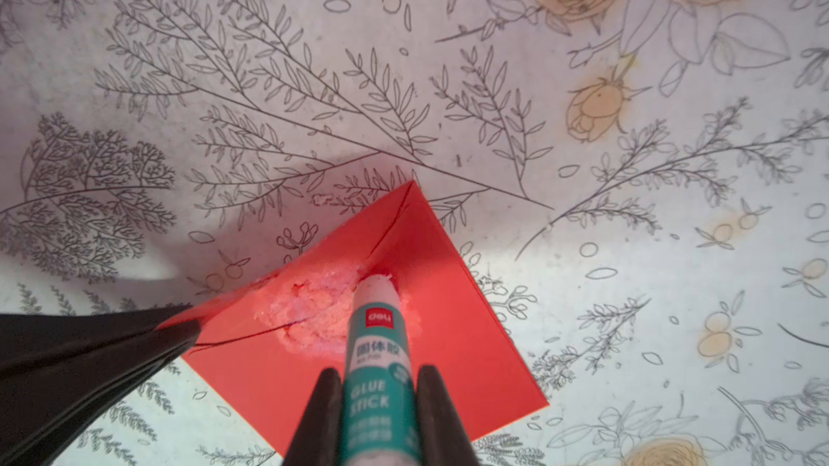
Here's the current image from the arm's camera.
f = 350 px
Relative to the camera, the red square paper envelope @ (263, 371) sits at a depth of 15 cm.
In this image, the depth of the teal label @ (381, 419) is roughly 7 cm.
